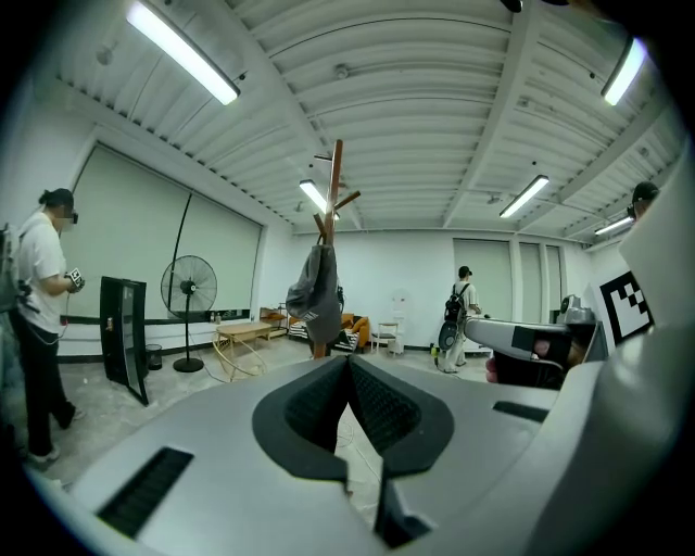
[request] Depth of the surface at (288, 327) minus depth of the surface at (389, 161) (meters)? Format: JSON
[reply] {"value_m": 2.33}
[request] Depth of the surface at (378, 291) minus depth of the surface at (373, 199) (meters)? Format: JSON
[reply] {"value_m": 0.86}
[request] Depth of the surface at (247, 274) minus depth of the surface at (488, 163) (meters)? Format: JSON
[reply] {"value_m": 2.12}
[request] The surface at (445, 280) — depth (meters)? Format: JSON
[reply] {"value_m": 3.99}
[request] Now find how far the surface at (288, 327) is from the surface at (373, 199). Give it in meters. Format: JSON
[reply] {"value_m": 4.25}
